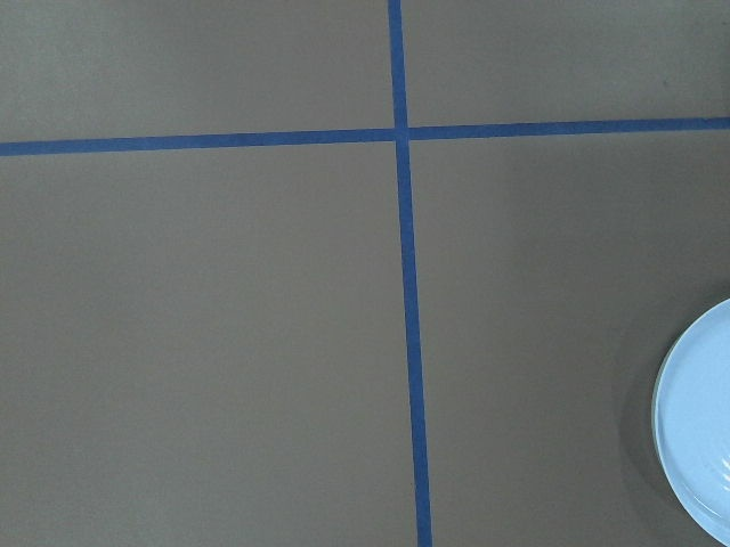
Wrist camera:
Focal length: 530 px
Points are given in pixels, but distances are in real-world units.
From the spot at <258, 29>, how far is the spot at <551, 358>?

0.330 meters.

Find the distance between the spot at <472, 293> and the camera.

0.388 meters.

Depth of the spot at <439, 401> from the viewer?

0.380 meters.

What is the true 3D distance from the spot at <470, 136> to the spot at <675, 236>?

0.171 meters.

